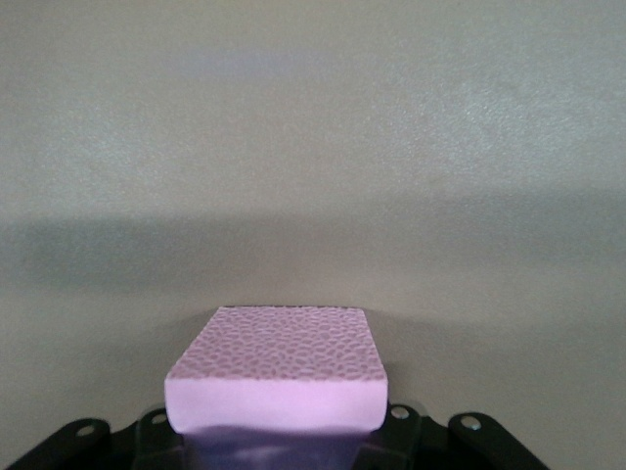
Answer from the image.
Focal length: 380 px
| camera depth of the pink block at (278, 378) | 3.9 inches. |
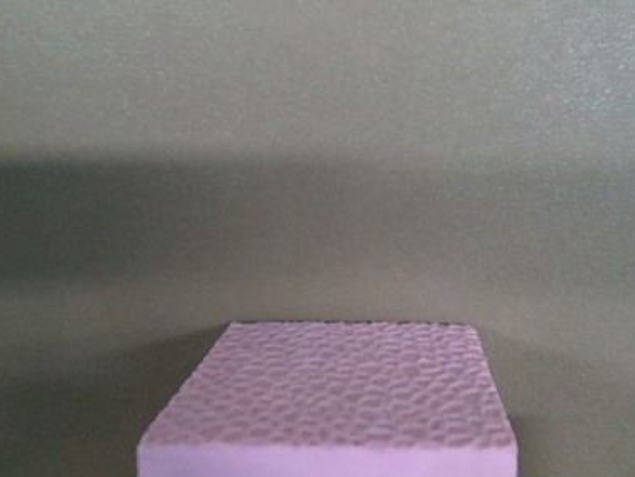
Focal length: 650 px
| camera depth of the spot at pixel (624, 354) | 6.1 inches. |
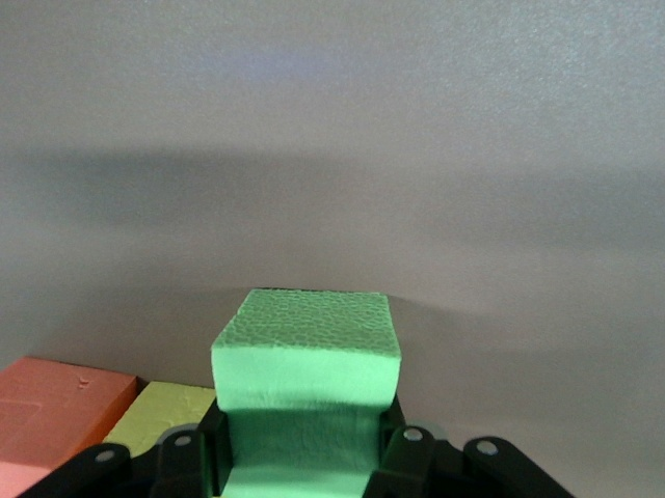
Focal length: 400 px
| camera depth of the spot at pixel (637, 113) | 5.8 inches. |
